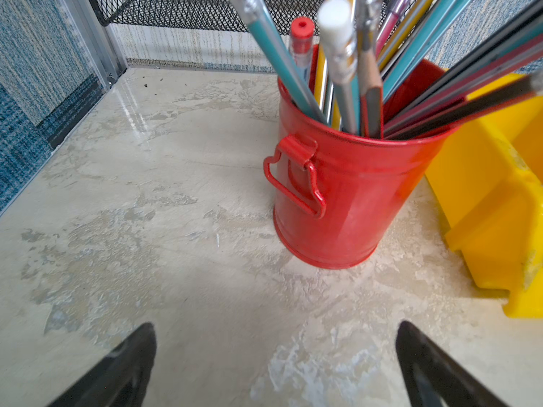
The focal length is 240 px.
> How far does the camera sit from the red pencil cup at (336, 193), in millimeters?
approximately 123 millimeters
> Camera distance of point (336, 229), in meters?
approximately 0.15 meters
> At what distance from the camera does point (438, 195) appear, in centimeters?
approximately 22 centimeters
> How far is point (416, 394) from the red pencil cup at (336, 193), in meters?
approximately 0.08 meters
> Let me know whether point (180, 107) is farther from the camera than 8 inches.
yes
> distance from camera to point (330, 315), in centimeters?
approximately 17 centimeters
